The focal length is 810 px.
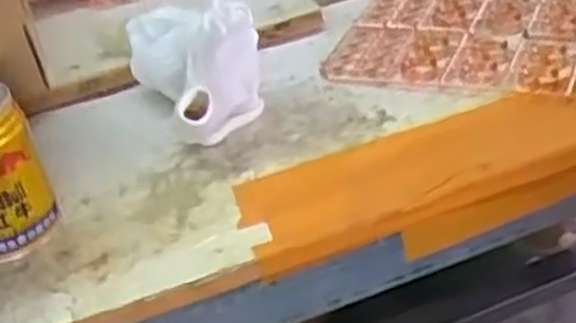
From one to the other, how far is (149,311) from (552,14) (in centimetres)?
38.8

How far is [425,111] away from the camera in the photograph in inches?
21.89

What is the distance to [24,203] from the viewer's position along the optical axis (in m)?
0.473

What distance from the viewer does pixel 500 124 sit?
53.3cm

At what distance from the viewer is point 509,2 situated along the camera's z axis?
2.136ft

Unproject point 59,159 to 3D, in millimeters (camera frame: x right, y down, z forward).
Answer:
(-153, -1, 545)

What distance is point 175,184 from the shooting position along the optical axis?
0.526 m

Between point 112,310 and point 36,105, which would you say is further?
point 36,105

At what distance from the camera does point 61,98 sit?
62.4 centimetres

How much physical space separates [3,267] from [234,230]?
138 mm

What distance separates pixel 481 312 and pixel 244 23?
28.19 inches

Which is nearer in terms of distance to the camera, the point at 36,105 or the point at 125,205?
the point at 125,205

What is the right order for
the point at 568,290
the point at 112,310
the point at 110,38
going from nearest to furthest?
the point at 112,310, the point at 110,38, the point at 568,290

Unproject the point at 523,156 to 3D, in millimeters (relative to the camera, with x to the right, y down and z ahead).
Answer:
(146, -3, 498)

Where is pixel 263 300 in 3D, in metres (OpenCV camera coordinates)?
(-0.015, 0.084, 0.490)

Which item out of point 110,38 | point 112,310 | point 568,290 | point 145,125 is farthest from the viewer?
point 568,290

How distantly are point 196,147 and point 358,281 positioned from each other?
144mm

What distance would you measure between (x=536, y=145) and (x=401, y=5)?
22.1 cm

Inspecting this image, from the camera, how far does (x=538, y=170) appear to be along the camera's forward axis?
19.82 inches

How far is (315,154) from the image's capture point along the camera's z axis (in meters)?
0.542

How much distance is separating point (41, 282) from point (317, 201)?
17.0 cm

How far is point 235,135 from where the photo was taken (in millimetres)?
561

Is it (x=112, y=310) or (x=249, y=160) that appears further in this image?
(x=249, y=160)
